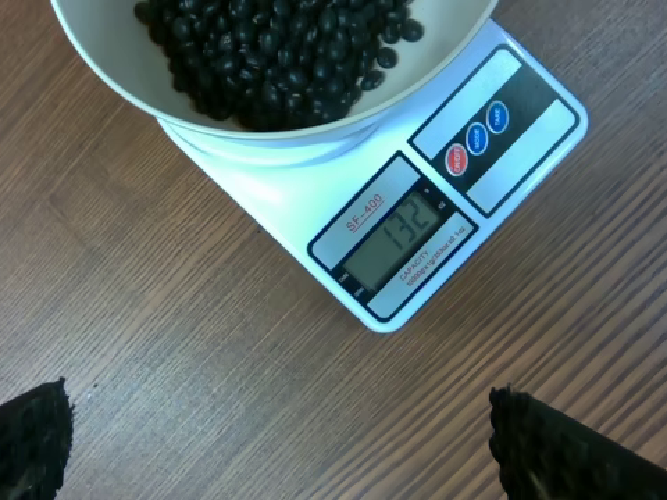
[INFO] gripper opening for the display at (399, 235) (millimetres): 22
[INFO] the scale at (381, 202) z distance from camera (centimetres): 22.2
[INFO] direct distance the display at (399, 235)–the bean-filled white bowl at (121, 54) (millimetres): 147
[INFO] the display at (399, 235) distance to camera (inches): 8.8
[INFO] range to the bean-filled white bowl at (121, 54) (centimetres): 18.2
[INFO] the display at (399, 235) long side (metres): 0.051
